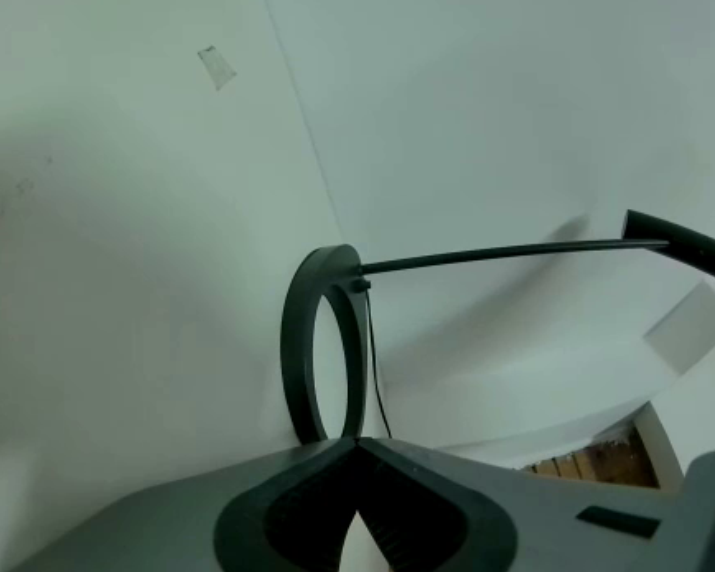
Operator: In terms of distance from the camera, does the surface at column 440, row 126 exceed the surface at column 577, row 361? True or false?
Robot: False.
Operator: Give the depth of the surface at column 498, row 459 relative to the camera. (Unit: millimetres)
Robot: Approximately 405 mm.
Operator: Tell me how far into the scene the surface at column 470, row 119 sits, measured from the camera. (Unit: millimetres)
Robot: Approximately 212 mm.
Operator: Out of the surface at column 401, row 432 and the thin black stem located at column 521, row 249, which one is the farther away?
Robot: The surface at column 401, row 432.
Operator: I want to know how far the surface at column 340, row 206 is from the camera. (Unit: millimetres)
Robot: Approximately 267 mm.
